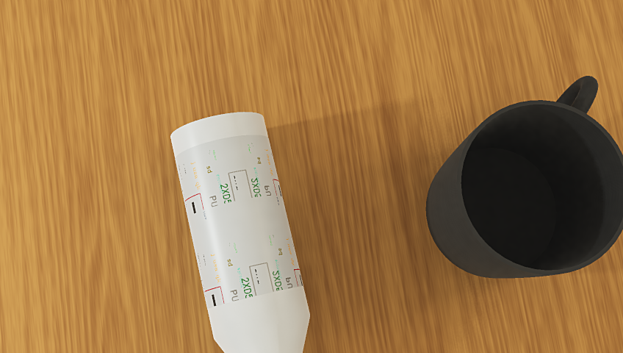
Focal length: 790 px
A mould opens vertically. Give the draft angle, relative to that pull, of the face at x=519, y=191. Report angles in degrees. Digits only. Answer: 90
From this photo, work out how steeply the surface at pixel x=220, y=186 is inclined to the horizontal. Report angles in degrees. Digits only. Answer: 10
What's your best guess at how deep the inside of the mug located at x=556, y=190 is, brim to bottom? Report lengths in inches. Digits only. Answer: 4.1
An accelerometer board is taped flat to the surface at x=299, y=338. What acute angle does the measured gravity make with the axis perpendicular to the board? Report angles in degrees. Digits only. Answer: 61
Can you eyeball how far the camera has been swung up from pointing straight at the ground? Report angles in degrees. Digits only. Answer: 10
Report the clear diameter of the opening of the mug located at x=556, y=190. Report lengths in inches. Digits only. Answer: 3.7
